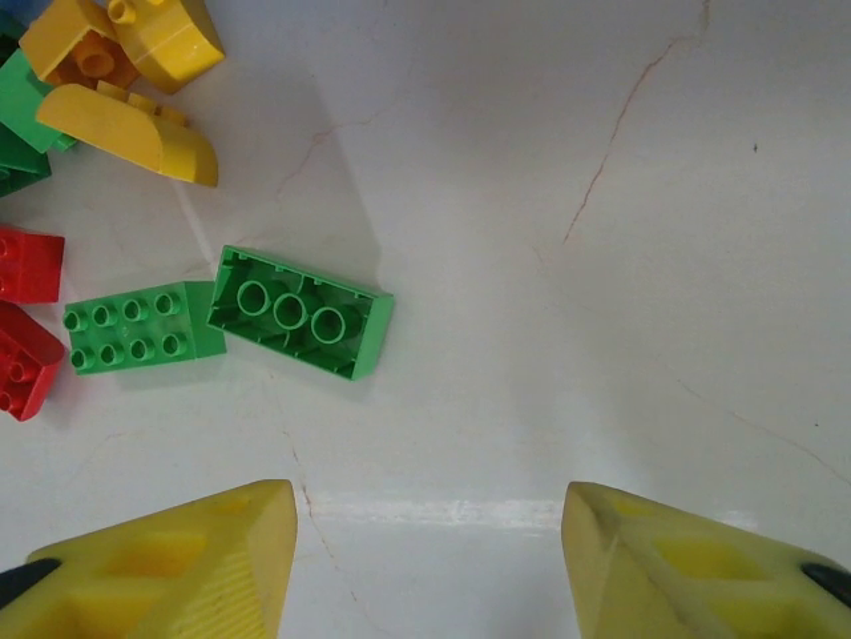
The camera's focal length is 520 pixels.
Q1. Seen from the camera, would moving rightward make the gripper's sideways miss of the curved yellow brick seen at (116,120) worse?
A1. Yes

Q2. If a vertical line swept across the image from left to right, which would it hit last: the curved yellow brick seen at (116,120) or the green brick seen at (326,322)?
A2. The green brick

